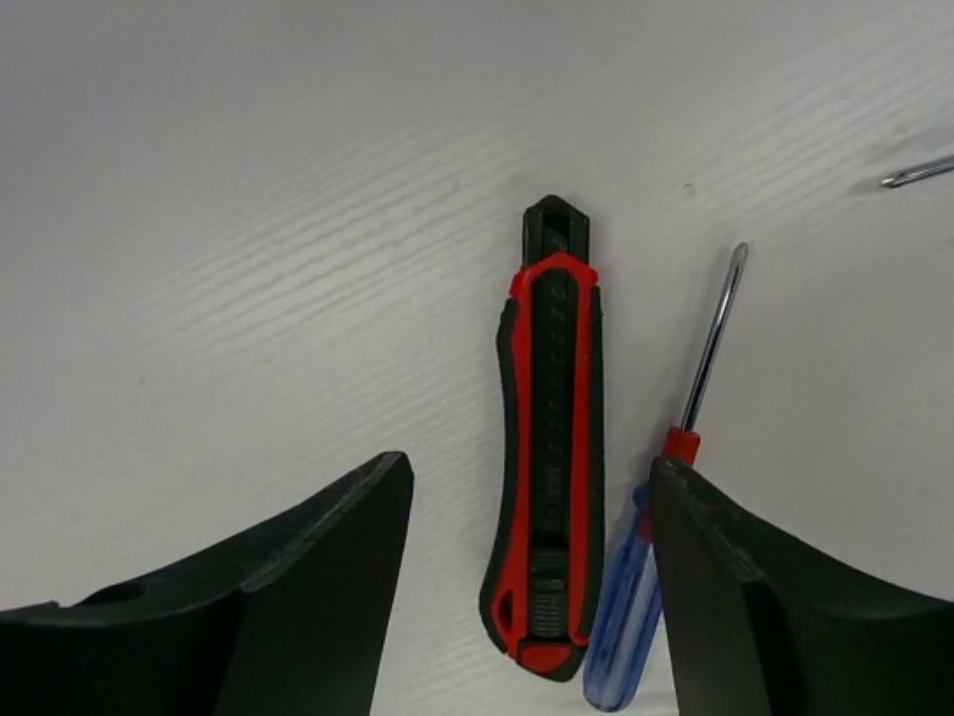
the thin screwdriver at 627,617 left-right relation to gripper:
Right.
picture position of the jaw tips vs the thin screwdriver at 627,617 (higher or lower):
Higher.
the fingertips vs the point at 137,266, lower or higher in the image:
Lower.
